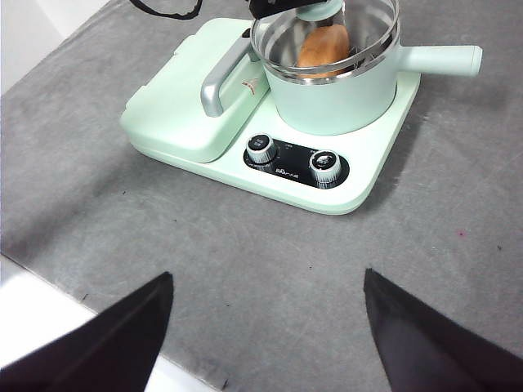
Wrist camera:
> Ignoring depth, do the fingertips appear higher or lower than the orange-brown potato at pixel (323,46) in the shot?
lower
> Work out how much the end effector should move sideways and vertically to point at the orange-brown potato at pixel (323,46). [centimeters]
6.1 right; 7.7 up
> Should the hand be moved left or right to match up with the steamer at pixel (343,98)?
right
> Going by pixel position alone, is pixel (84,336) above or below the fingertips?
below
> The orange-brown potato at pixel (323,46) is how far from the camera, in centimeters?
40.9
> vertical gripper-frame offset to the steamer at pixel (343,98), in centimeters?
2.5 up
